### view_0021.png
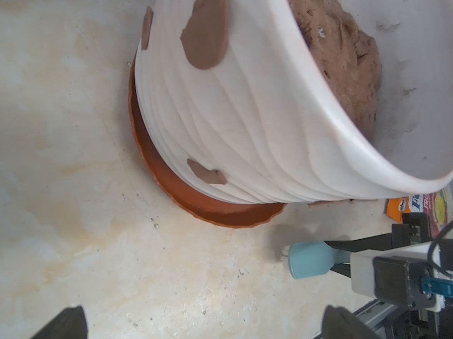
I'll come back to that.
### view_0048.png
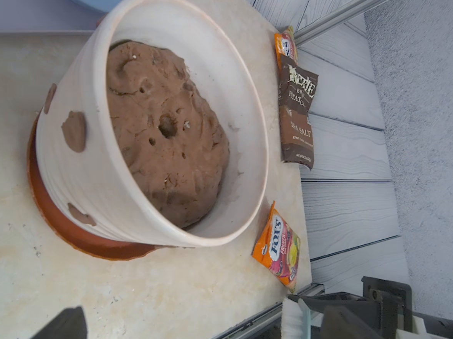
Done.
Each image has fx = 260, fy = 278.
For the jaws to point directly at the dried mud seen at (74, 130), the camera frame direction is up.
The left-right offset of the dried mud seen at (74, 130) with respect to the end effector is 8 cm to the left.
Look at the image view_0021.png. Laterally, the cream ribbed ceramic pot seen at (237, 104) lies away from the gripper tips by 2 cm to the right.
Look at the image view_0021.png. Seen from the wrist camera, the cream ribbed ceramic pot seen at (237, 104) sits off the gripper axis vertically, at 6 cm up.
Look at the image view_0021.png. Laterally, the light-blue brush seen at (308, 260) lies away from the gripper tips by 13 cm to the right.
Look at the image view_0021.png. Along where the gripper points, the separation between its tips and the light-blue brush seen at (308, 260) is 15 cm.
